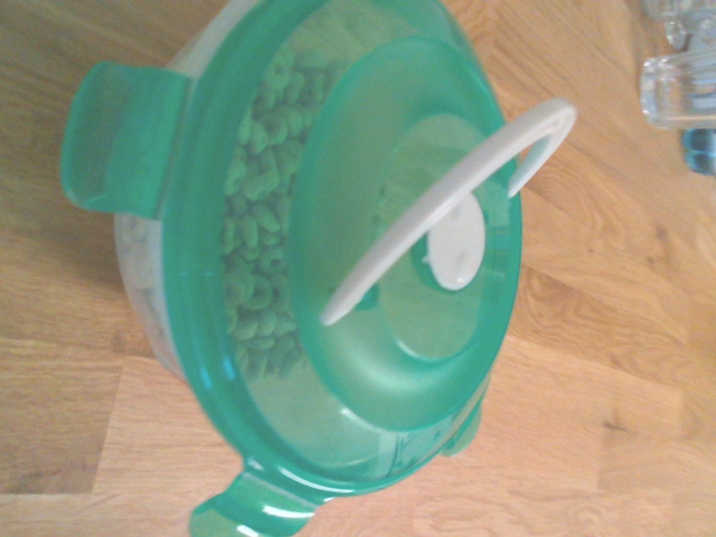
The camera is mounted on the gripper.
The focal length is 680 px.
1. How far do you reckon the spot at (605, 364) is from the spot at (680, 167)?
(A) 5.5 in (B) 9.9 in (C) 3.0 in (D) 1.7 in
(B)
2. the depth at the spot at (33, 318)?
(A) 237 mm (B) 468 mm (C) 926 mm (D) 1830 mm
(A)
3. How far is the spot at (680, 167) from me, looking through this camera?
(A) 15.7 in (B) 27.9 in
(B)
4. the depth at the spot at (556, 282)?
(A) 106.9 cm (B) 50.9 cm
(B)
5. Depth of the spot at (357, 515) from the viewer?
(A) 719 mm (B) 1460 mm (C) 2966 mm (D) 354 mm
(D)
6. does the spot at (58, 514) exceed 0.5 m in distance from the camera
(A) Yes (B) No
(B)
